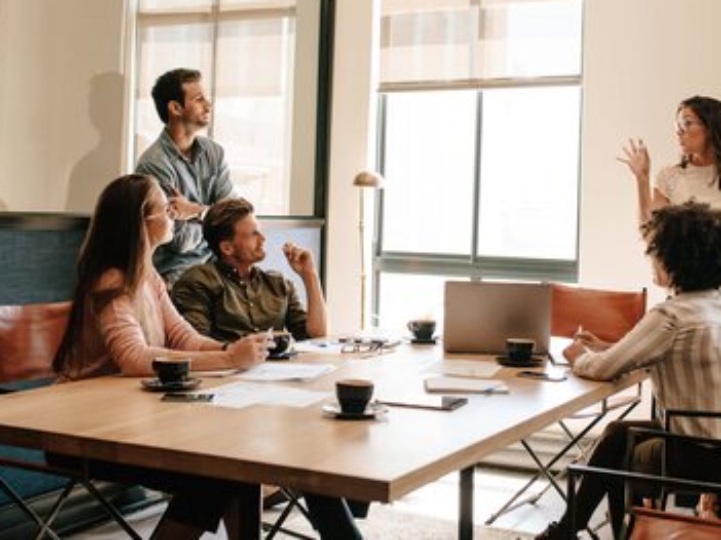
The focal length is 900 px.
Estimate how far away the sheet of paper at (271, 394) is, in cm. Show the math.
Edge pixels: (213, 394), (330, 394)
Real size ≈ 26.2 cm
Size in pixels = 330 - 213 = 117 px
Depth = focal length · real size / size in pixels = 900 · 26.2 / 117 = 201.5 cm
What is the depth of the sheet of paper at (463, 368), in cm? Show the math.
Edge pixels: (429, 367), (499, 370)
Real size ≈ 19.3 cm
Size in pixels = √((499 - 429)² + (370 - 367)²) = 70 px
Depth = focal length · real size / size in pixels = 900 · 19.3 / 70 = 248.1 cm
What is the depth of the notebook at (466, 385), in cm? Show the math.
Edge pixels: (423, 384), (507, 386)
Real size ≈ 20.3 cm
Size in pixels = √((507 - 423)² + (386 - 384)²) = 84 px
Depth = focal length · real size / size in pixels = 900 · 20.3 / 84 = 217.5 cm
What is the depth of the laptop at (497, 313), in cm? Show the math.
Edge pixels: (442, 318), (551, 317)
Real size ≈ 33.4 cm
Size in pixels = √((551 - 442)² + (318 - 317)²) = 109 px
Depth = focal length · real size / size in pixels = 900 · 33.4 / 109 = 275.8 cm
